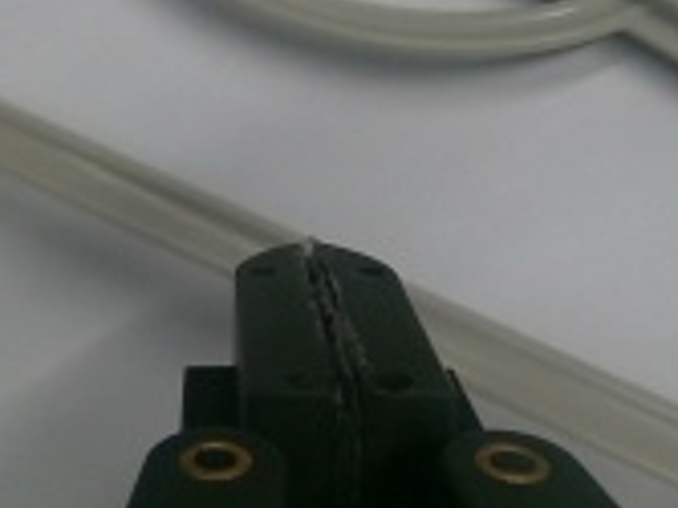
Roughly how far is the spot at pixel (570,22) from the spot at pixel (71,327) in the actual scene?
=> about 4.3 inches
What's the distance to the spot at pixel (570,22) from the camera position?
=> about 6.8 inches
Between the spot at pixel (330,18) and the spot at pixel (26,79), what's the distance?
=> about 2.3 inches
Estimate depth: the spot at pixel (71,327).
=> about 5.5 inches
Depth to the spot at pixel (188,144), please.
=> about 6.2 inches
